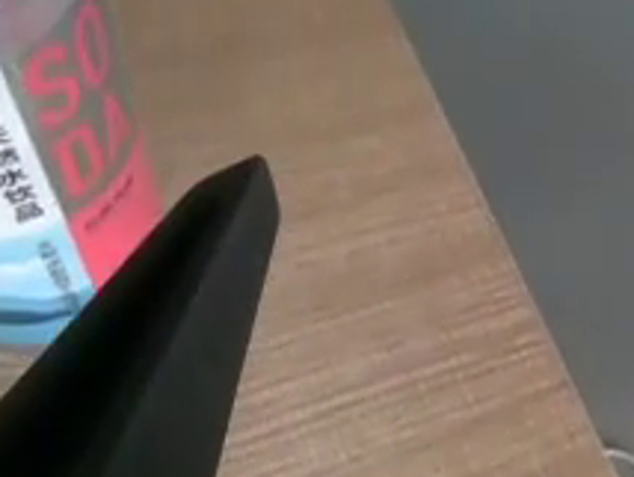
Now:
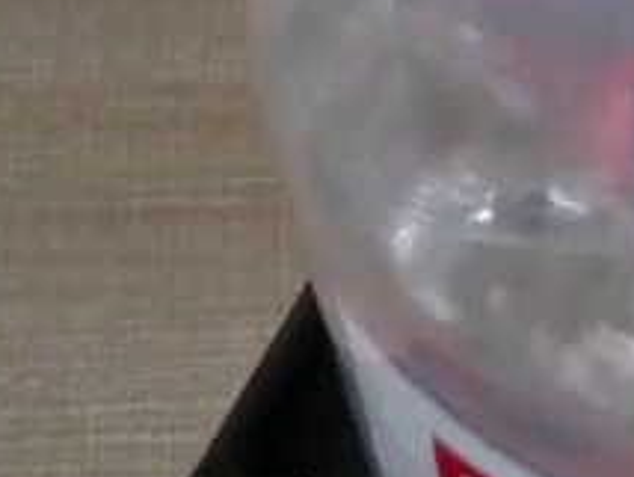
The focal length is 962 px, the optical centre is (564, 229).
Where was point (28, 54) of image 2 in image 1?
out of view
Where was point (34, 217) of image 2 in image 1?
out of view
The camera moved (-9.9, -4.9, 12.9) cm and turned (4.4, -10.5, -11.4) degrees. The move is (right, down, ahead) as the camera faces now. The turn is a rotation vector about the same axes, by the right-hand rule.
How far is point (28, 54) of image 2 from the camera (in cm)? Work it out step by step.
Same point in image 1: out of view, so can't triangulate
Depth ≈ 20.6 cm
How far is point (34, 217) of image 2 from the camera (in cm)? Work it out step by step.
Same point in image 1: out of view, so can't triangulate
Depth ≈ 18.7 cm
